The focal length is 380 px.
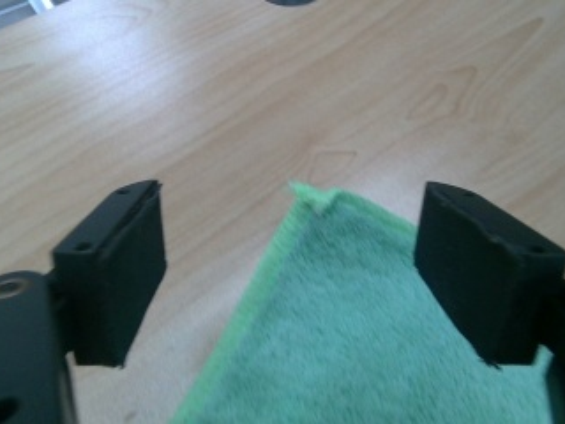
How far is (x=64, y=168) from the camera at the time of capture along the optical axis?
18.6 cm

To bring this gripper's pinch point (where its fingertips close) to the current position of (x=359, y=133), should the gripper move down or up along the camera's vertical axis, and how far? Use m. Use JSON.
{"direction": "up", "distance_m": 0.036}

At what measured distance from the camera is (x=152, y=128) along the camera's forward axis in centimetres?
20.0

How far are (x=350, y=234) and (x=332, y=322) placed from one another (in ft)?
0.132

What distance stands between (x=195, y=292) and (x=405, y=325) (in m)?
0.086

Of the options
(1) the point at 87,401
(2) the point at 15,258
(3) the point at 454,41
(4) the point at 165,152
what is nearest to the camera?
(1) the point at 87,401

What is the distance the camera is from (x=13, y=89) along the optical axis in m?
0.212

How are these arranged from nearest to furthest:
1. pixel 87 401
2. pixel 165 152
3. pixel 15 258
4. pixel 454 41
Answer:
pixel 87 401 → pixel 15 258 → pixel 165 152 → pixel 454 41

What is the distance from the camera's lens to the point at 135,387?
0.456ft

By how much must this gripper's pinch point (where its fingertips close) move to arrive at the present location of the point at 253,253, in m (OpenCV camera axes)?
(-0.013, 0.023, 0.059)

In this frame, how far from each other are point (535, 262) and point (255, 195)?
12.7cm

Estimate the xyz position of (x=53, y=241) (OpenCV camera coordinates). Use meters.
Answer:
(-0.103, 0.013, 0.167)

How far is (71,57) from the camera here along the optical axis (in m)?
0.226

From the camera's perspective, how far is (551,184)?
0.619ft

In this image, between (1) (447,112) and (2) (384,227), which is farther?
(1) (447,112)

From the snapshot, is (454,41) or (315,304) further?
(454,41)

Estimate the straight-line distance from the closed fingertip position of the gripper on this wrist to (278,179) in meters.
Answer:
0.079

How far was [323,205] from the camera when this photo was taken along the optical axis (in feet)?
0.582

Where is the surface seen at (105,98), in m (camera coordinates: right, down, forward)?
(-0.100, -0.064, 0.210)

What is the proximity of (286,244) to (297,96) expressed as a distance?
0.298ft

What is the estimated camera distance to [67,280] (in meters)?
0.069

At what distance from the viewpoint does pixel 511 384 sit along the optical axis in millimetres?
144

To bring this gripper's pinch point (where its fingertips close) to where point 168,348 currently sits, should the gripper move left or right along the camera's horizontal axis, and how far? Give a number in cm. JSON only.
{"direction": "left", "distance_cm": 4.4}

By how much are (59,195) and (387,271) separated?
0.156 metres

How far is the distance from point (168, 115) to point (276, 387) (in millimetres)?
146

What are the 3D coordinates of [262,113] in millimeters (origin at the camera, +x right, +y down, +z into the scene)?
(-11, -53, 207)

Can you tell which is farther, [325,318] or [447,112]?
[447,112]
